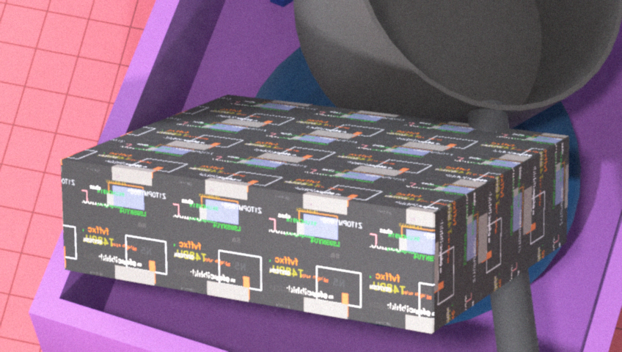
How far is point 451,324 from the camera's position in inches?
49.79

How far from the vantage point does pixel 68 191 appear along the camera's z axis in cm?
112.3

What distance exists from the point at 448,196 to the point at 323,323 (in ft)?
0.783

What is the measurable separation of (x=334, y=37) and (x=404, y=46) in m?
0.077

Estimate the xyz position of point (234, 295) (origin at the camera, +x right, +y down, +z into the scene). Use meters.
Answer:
(-0.039, 0.061, 1.087)

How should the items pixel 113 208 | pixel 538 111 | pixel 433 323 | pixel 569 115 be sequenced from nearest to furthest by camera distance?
pixel 433 323 < pixel 113 208 < pixel 538 111 < pixel 569 115

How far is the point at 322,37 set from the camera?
48.12 inches

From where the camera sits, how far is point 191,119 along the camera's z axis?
3.951 feet

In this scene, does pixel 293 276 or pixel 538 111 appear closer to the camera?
pixel 293 276

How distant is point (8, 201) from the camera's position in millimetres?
1300

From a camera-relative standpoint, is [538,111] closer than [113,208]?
No

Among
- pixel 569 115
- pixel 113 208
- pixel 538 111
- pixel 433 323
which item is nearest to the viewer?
pixel 433 323

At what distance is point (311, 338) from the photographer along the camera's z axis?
1.261 m

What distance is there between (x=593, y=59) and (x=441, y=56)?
0.101 meters

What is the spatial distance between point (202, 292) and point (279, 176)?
0.237ft

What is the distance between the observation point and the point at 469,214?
1.055 metres

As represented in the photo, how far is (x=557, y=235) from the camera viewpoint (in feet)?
3.819

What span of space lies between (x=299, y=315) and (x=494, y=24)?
21.4 centimetres

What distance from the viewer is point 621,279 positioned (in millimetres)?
1151

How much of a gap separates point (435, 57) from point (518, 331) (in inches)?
8.80

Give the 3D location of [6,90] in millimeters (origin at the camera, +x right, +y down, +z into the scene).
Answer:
(-189, -53, 1331)

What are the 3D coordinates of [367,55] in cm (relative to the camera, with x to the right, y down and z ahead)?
(3.2, -6.7, 118.7)

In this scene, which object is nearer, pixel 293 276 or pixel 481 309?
pixel 293 276
